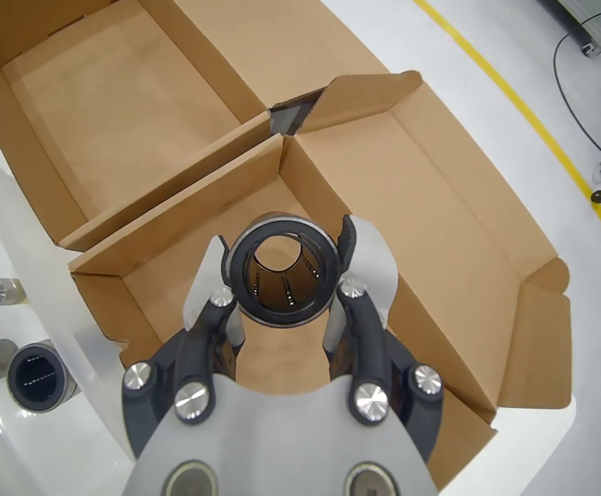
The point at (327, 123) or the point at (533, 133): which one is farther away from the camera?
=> point at (533, 133)
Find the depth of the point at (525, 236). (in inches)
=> 12.8
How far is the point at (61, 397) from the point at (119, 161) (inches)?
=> 9.0
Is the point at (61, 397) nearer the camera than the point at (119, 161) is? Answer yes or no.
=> Yes
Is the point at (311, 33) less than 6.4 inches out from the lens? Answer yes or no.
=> No
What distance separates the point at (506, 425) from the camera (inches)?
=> 11.1
